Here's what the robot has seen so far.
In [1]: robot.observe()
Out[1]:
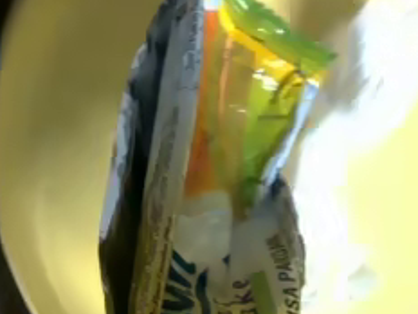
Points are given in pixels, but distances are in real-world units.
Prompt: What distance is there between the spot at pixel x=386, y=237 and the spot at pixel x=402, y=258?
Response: About 10 mm

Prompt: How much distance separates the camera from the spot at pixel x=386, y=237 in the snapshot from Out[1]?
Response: About 212 mm

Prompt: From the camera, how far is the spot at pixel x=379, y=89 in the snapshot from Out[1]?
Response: About 215 mm

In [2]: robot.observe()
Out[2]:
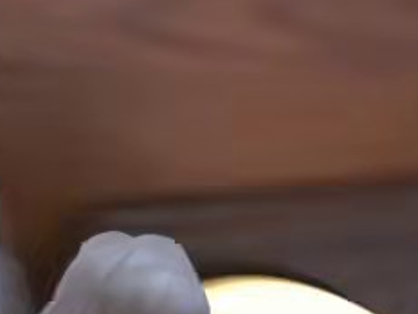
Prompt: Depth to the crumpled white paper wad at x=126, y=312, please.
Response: About 75 mm

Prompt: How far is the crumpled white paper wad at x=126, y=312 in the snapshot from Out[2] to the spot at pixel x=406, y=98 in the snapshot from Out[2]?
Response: About 339 mm

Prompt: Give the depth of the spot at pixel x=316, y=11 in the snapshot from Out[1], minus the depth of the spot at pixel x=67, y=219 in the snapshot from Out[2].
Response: -86 mm

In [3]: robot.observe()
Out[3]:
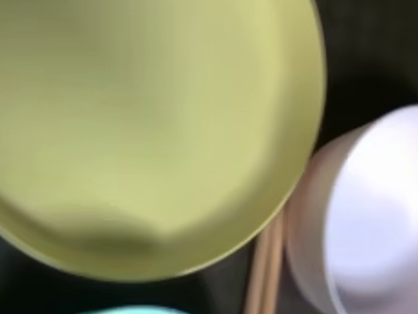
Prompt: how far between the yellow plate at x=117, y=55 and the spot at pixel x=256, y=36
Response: About 71 mm

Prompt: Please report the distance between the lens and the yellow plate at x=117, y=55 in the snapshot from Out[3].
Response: About 262 mm

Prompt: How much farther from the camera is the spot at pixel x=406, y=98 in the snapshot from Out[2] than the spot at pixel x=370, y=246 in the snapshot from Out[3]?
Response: 53 mm

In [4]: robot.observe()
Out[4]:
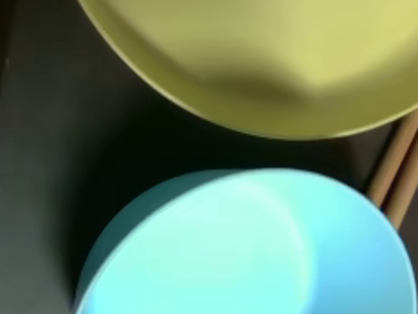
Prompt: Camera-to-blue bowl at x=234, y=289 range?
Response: About 231 mm

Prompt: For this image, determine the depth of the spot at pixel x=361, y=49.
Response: About 229 mm

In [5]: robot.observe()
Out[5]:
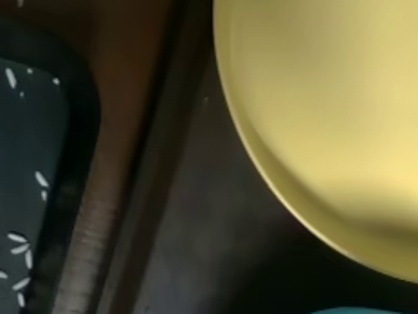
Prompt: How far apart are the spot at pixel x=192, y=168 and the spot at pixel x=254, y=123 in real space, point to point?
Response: About 27 mm

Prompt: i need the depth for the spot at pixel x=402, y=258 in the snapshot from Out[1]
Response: About 213 mm

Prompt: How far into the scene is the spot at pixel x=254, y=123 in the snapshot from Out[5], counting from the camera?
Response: About 208 mm

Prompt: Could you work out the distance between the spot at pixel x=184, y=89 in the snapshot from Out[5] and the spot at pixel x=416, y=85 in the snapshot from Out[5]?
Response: About 86 mm

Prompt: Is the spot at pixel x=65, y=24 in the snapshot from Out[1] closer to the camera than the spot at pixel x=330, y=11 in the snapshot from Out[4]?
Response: Yes

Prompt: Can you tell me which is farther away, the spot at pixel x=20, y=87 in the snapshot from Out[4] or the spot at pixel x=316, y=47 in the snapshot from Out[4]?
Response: The spot at pixel x=316, y=47 in the snapshot from Out[4]

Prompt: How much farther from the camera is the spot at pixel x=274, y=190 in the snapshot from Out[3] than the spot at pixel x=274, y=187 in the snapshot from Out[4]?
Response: 72 mm

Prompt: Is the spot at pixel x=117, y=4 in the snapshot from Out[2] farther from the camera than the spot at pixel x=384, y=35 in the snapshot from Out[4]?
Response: Yes

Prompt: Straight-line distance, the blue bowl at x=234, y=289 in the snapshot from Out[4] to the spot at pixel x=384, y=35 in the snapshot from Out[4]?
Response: About 112 mm

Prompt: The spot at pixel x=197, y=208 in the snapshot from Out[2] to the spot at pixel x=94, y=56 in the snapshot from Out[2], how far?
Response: About 111 mm

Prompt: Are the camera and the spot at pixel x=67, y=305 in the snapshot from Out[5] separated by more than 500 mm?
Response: No

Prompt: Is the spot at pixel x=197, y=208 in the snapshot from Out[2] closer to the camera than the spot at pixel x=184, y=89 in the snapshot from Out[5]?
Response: No

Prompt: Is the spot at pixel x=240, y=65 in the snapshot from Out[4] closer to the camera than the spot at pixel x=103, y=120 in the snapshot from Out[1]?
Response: No

